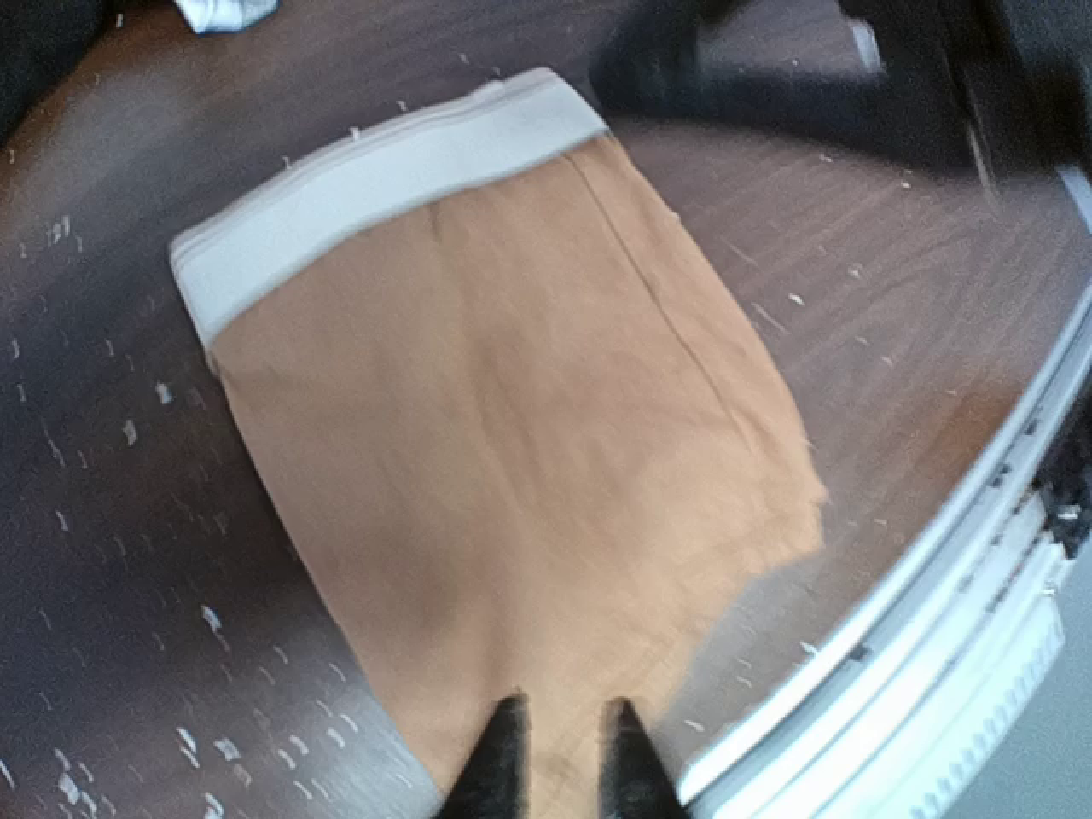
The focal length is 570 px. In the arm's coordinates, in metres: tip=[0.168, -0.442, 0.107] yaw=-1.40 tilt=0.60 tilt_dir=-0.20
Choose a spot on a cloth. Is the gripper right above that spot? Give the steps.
Cloth: at (512, 446)
Where the gripper would land: (503, 615)
Error right in the picture ≈ 0.004 m
Error up in the picture ≈ 0.057 m
Picture right, in the arm's axes = (cos(yaw), sin(yaw)) = (cos(-1.40), sin(-1.40)) = (0.170, -0.985)
Picture up, in the arm's axes = (-sin(yaw), cos(yaw)) = (0.985, 0.170)
Move = error right × picture right + error up × picture up = 0.004 × (0.170, -0.985) + 0.057 × (0.985, 0.170) = (0.057, 0.006) m
Goal = tip + move = (0.168, -0.442) + (0.057, 0.006) = (0.225, -0.436) m
Length of the move = √(0.057² + 0.006²) = 0.057 m
Lined up (within 0.02 m)? 0.057 ≥ 0.02, so no
